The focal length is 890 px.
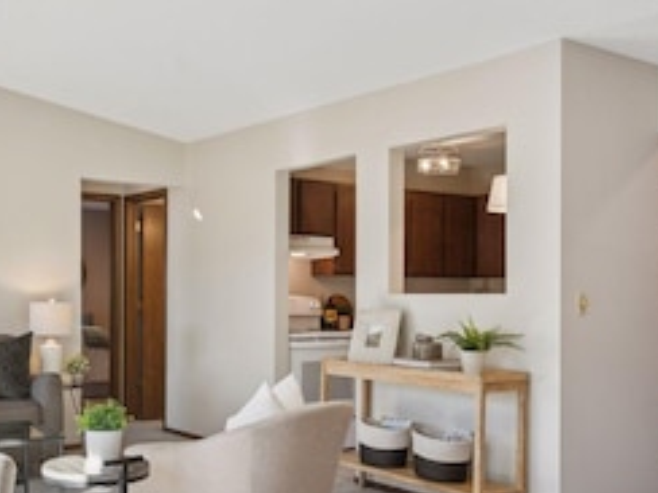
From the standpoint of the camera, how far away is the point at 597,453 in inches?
187

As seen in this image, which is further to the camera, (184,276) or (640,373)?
(184,276)

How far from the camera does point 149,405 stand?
7947mm

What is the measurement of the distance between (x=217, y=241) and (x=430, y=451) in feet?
9.78

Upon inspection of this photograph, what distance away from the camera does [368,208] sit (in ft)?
19.0

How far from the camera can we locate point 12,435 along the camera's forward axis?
5.14 m

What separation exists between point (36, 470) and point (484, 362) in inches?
114

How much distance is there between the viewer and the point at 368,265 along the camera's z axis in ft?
19.0

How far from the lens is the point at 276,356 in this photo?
255 inches

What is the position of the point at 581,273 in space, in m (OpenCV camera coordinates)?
(1.30, 0.15, 4.75)

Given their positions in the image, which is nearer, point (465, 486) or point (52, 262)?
point (465, 486)

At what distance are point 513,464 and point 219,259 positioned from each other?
123 inches

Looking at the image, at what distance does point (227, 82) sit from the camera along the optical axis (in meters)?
5.96

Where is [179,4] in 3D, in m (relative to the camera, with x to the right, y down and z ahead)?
(-0.81, -1.29, 4.86)

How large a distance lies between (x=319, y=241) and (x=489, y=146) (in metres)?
1.58

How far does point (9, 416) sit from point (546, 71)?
374cm

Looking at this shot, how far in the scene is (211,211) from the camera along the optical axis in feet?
23.6

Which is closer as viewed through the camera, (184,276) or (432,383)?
(432,383)

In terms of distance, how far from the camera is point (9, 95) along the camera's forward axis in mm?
6671

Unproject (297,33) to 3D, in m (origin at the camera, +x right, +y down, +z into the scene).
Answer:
(-0.18, -1.17, 5.04)

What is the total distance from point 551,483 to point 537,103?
6.43ft
